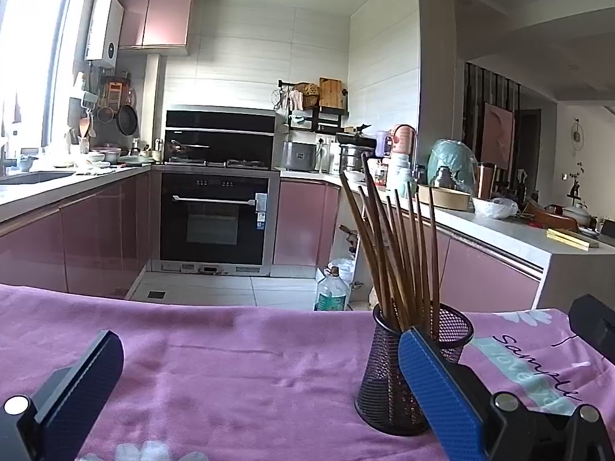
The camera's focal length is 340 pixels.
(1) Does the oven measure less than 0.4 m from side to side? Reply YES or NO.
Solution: NO
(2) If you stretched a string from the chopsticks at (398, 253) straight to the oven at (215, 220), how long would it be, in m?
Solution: 2.15 m
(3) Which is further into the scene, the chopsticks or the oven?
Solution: the oven
